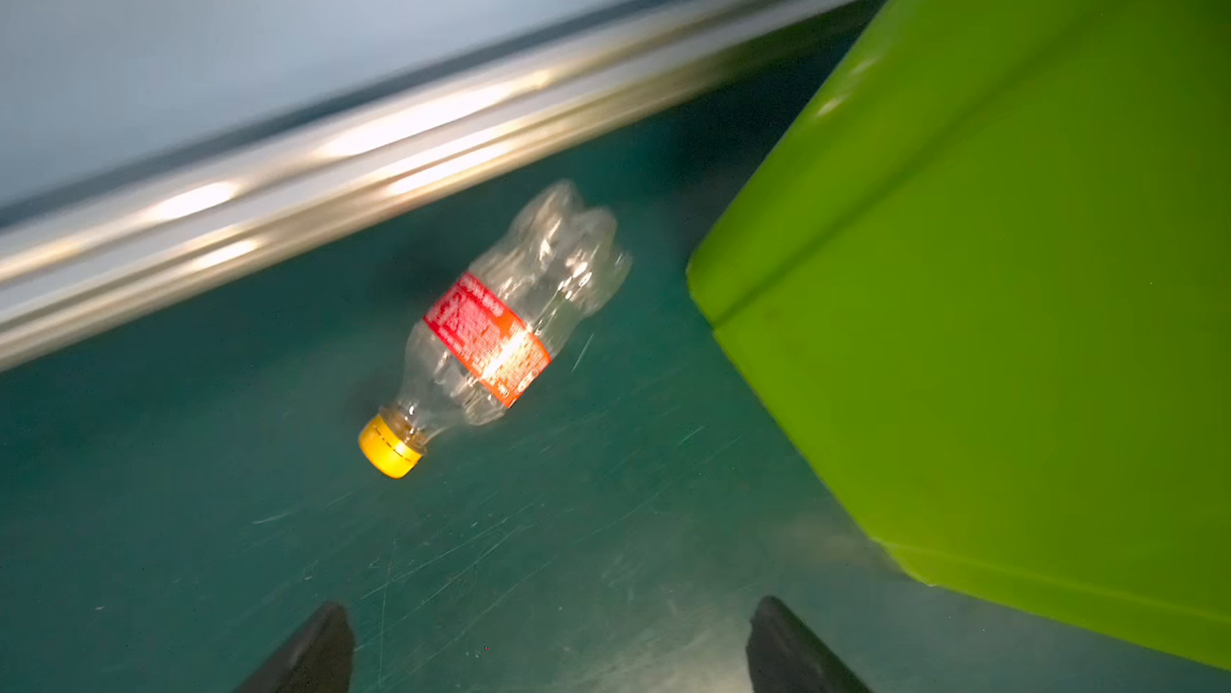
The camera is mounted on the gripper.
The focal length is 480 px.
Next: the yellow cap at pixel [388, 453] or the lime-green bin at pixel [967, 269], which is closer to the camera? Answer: The lime-green bin.
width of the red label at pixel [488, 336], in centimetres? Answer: Roughly 3.1 centimetres.
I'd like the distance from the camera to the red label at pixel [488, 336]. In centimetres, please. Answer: Roughly 21.5 centimetres.
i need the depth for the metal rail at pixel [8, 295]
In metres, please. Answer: Roughly 0.182 metres.
